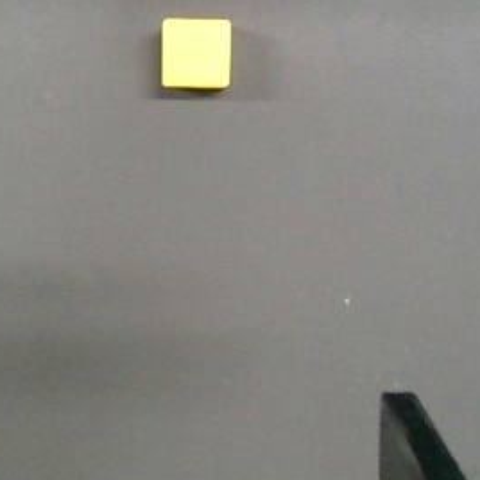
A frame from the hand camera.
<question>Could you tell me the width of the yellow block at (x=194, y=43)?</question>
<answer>Probably around 2.0 in.</answer>
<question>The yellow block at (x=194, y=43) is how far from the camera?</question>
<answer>The yellow block at (x=194, y=43) sits about 20.4 in away.</answer>
